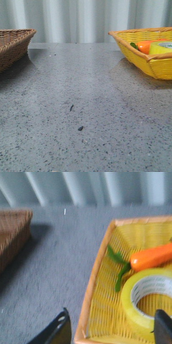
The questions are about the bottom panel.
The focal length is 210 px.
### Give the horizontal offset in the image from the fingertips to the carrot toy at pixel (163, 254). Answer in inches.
Right 4.1 inches.

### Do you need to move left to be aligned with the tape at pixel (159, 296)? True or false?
False.

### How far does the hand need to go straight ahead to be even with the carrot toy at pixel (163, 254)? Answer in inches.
10.9 inches.

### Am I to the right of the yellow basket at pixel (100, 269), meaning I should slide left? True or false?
True.

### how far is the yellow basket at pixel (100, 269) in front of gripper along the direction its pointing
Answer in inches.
9.9 inches.

